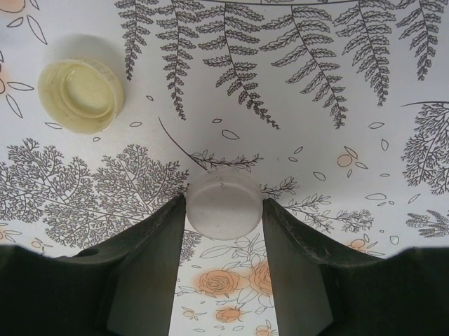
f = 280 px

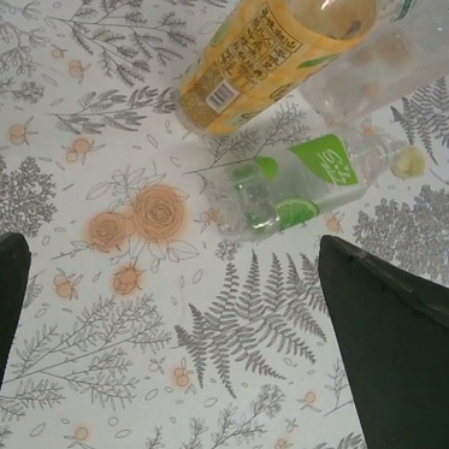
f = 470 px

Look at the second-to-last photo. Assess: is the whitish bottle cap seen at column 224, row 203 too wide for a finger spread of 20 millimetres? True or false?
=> true
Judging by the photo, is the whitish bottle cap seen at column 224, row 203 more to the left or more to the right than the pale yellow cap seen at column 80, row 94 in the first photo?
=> right
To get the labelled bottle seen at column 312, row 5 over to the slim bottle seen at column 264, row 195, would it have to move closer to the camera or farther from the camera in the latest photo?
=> farther
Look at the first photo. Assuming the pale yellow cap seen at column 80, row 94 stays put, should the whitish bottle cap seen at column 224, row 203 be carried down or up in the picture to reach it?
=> up
